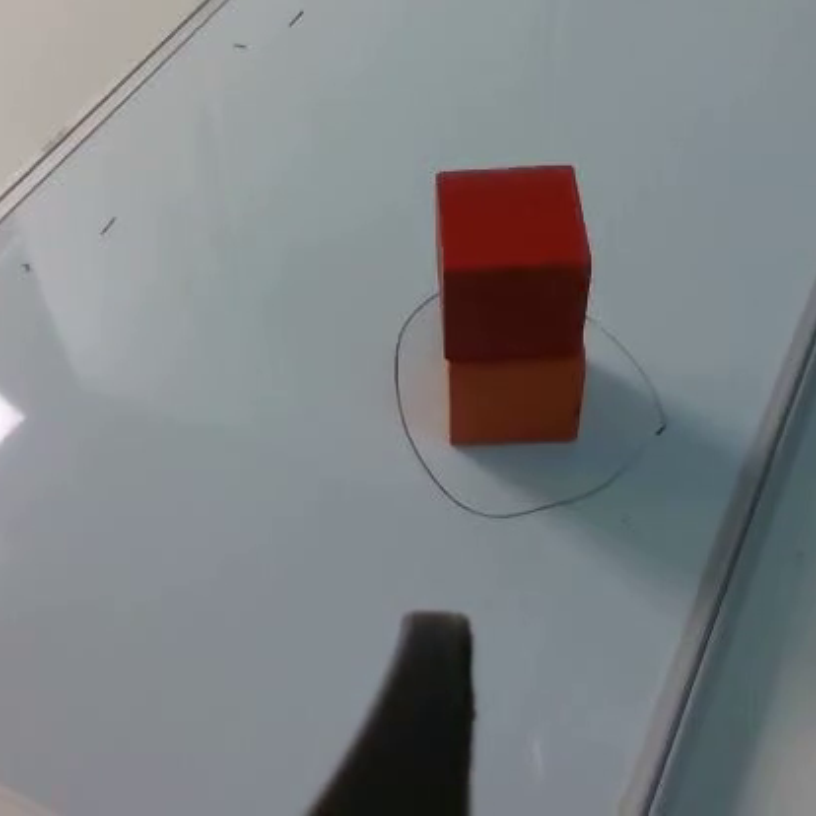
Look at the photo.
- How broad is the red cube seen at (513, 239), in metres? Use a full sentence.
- The red cube seen at (513, 239) has a width of 0.050m.
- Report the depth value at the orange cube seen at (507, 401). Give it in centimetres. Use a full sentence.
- The orange cube seen at (507, 401) has a depth from the camera of 45.0cm.
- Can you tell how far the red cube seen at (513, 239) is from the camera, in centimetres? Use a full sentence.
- The red cube seen at (513, 239) sits 40.5cm from the camera.
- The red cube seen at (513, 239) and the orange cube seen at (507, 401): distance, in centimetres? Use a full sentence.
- The vector from the red cube seen at (513, 239) to the orange cube seen at (507, 401) has a length of 7.1cm.
